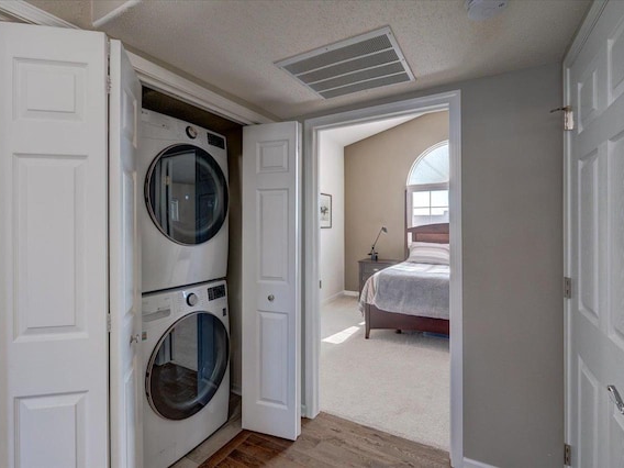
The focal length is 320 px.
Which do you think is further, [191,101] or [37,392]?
[191,101]

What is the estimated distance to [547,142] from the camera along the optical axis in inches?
65.6

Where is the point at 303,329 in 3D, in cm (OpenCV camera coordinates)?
(-7, 70, 238)

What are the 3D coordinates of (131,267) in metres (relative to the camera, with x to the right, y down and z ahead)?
(-0.76, 0.14, 1.32)

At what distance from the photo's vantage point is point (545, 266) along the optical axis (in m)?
1.67

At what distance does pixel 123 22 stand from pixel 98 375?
1.40m

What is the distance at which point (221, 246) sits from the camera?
2240mm

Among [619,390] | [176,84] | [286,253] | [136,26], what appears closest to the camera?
[619,390]

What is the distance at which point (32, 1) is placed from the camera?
3.77ft

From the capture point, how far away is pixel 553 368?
1653 mm

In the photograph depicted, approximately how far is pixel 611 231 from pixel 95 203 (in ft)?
5.76

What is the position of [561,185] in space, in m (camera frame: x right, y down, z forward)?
(1.23, -0.24, 1.63)

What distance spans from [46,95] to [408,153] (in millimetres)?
5897

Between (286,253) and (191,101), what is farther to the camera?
(286,253)

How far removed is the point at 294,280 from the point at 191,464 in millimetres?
1231

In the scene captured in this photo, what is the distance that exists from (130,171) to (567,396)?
2251 millimetres

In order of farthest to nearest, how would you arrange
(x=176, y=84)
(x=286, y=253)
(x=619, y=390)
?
(x=286, y=253), (x=176, y=84), (x=619, y=390)

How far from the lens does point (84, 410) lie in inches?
43.8

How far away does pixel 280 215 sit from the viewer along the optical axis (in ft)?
7.05

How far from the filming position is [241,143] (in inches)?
104

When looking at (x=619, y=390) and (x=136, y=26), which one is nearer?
(x=619, y=390)

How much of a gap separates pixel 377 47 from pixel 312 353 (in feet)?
6.46

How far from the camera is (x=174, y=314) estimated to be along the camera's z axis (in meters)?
1.83
